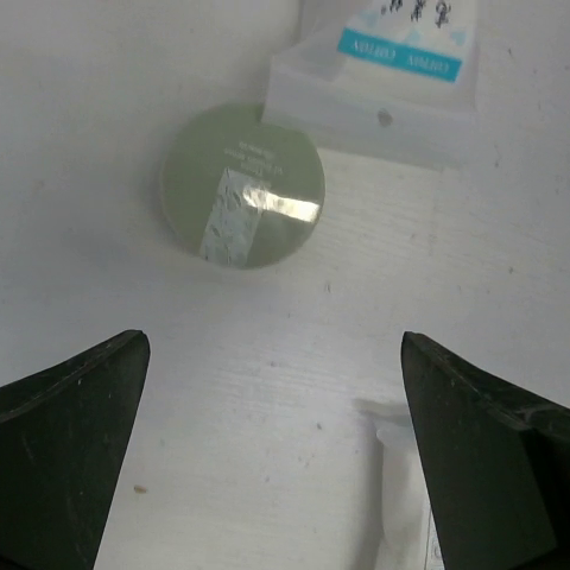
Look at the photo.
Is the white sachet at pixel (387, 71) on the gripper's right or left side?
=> right
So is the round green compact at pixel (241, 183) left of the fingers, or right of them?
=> left
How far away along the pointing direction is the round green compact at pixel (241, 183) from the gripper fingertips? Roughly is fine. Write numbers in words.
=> four inches
